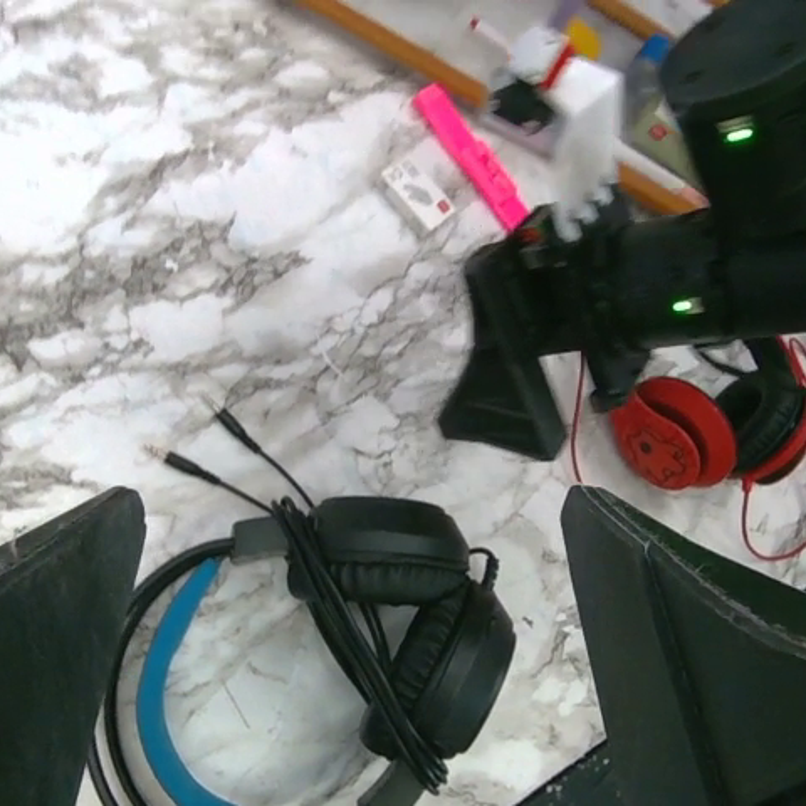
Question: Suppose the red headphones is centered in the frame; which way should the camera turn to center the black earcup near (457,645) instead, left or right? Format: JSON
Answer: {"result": "left"}

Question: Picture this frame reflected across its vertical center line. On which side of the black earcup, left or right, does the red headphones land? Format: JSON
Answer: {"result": "left"}

